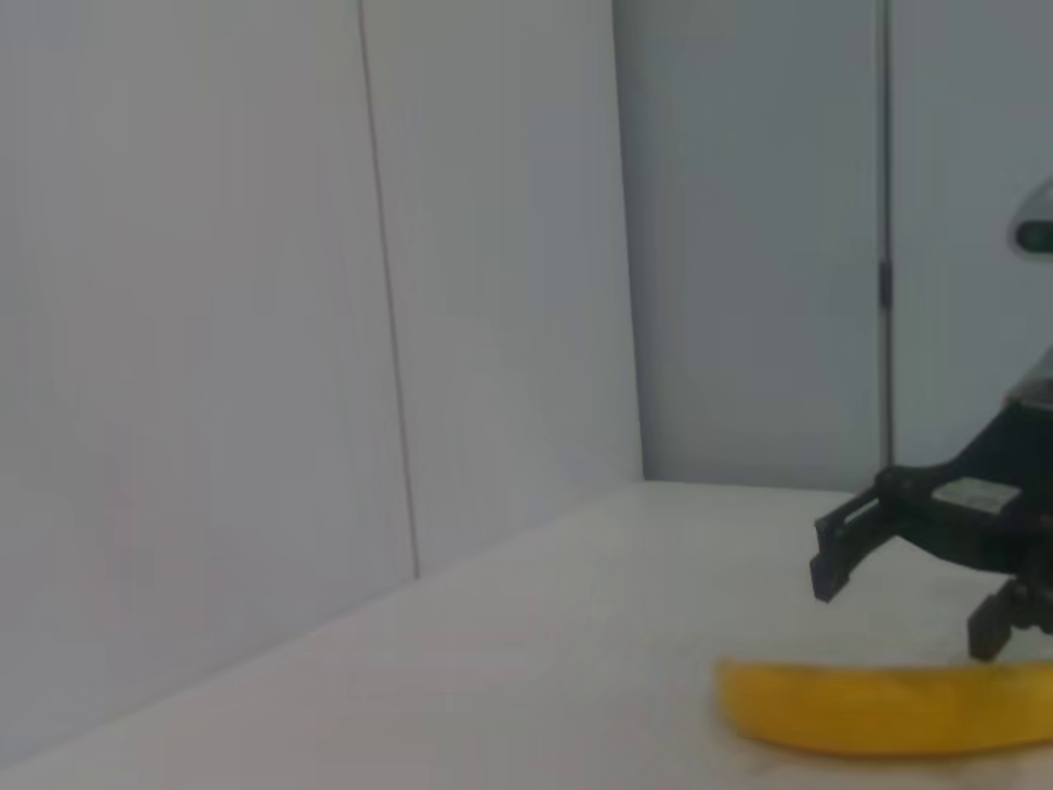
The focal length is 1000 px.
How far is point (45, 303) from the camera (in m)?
0.507
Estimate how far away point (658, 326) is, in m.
1.027
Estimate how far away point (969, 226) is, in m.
0.859
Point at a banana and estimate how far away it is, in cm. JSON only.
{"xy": [882, 708], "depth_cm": 43.3}
